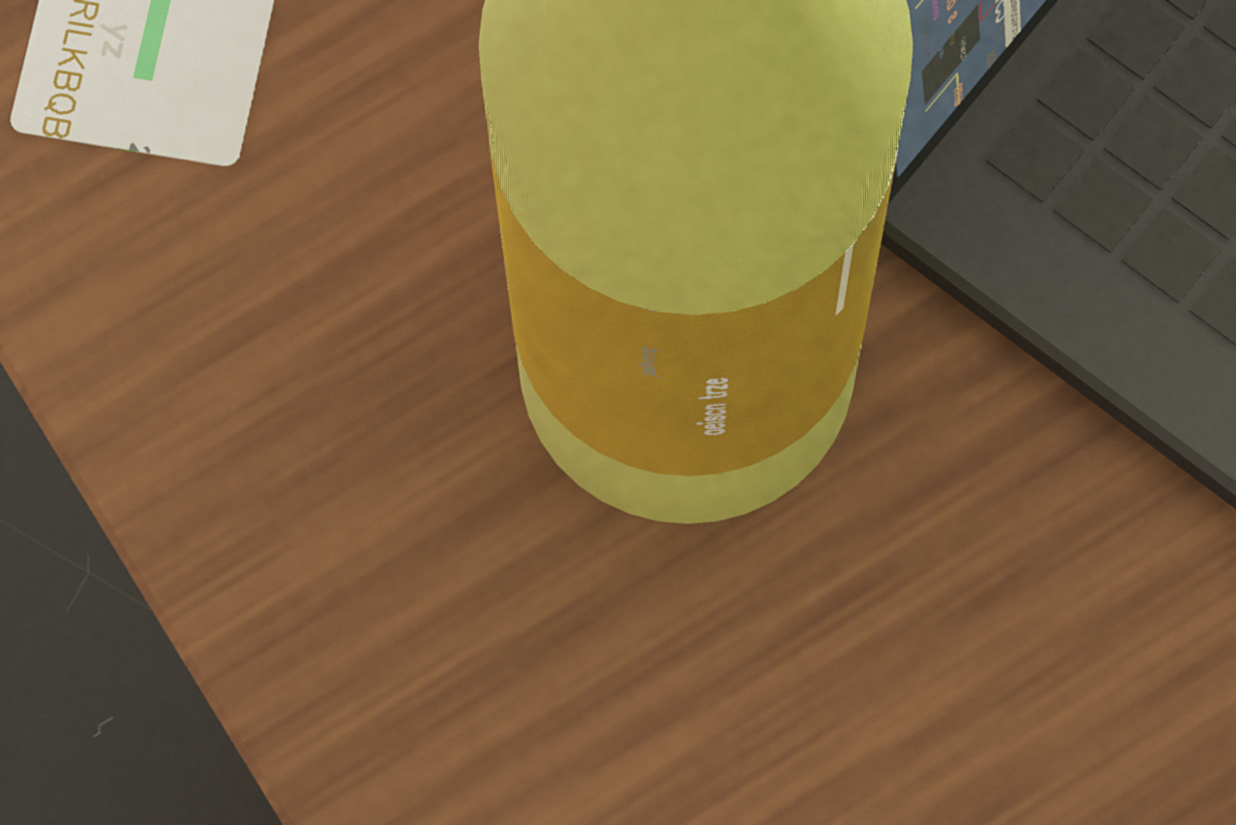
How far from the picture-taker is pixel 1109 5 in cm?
79.9

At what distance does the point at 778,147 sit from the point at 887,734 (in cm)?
21.5

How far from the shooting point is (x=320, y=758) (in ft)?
2.508

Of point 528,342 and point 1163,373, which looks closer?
point 528,342

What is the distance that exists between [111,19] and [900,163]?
0.189 meters

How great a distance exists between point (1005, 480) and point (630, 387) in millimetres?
129

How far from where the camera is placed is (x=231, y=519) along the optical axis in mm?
780

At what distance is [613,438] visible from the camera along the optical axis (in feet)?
2.380

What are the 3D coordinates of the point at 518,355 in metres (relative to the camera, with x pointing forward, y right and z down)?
(0.760, -0.022, -0.012)

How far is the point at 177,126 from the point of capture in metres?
0.806

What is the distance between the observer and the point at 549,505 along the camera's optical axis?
78.0 centimetres

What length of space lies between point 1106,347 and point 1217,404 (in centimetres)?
2.7

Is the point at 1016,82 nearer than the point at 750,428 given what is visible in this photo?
No

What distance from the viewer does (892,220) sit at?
0.785 meters

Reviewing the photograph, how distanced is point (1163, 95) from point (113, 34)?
243 mm

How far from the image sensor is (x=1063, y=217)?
784 mm

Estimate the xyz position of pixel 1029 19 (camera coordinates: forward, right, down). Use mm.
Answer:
(791, 93, -89)

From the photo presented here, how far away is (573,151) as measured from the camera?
0.592 m

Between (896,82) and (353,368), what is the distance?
0.220m

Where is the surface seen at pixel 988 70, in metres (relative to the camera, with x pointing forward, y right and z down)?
(0.788, 0.084, -0.077)

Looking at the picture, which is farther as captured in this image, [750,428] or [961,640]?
[961,640]
